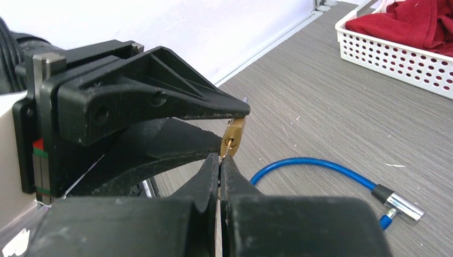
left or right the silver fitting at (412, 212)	right
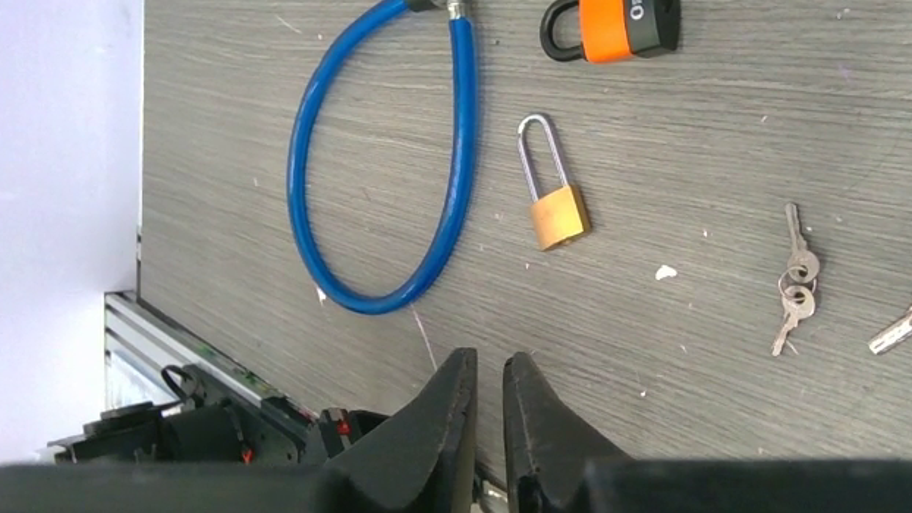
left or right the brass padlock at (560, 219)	right
